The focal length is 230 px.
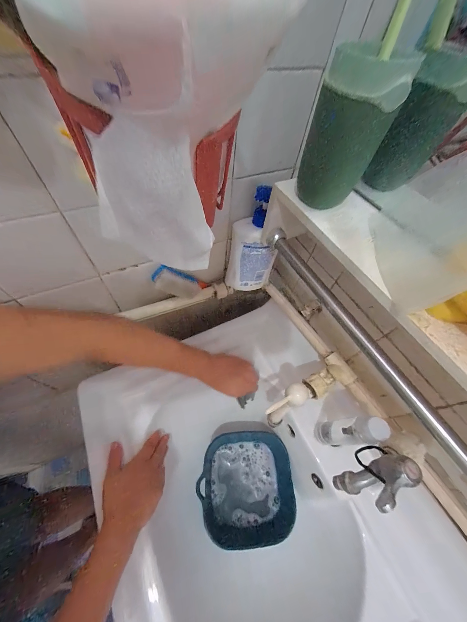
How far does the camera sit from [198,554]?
0.432 m

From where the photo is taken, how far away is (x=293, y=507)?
44.3cm

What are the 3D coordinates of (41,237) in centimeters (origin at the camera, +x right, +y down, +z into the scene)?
(-22.3, -8.6, 26.5)

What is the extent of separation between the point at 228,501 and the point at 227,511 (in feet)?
0.051

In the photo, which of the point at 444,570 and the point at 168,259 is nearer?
the point at 168,259

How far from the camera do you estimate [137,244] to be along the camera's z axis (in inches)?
6.39

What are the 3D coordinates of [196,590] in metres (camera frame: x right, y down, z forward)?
(-0.064, 0.487, 0.396)

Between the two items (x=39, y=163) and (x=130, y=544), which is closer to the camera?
(x=39, y=163)

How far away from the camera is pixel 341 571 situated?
374 millimetres

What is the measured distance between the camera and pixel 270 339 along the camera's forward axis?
50.6 cm

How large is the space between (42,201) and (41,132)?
0.066 meters

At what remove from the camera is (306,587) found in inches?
14.72

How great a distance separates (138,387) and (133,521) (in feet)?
0.648

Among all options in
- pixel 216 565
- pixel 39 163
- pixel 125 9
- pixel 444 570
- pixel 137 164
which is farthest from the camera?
pixel 216 565

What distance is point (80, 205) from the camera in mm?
253

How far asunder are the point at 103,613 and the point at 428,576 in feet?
1.539

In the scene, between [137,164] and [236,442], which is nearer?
[137,164]

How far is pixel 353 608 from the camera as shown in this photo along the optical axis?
1.104 feet

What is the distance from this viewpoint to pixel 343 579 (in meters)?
0.366

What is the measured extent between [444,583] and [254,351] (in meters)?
0.453

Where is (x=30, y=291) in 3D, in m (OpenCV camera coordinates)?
(-0.276, -0.027, 0.309)

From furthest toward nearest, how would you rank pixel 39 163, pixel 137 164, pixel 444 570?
pixel 444 570 → pixel 39 163 → pixel 137 164

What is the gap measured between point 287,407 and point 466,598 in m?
0.370
